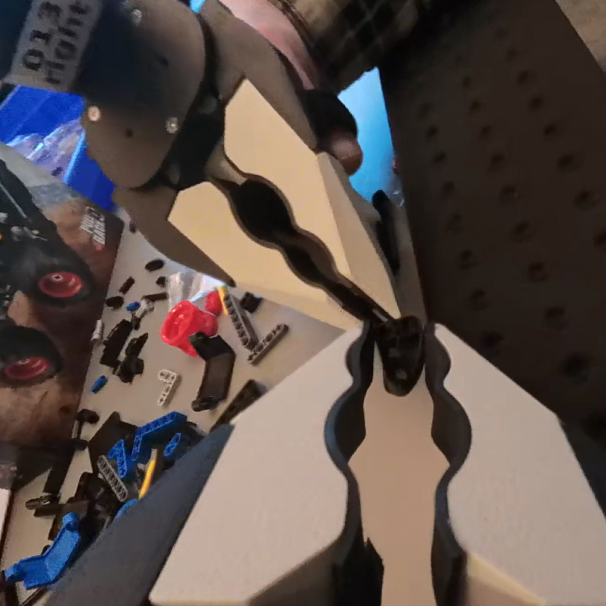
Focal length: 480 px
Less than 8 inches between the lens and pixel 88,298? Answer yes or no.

No

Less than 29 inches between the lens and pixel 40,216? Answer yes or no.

Yes

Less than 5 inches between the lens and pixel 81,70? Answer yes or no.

No

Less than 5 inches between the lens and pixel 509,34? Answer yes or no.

No

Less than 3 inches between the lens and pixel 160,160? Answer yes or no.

No

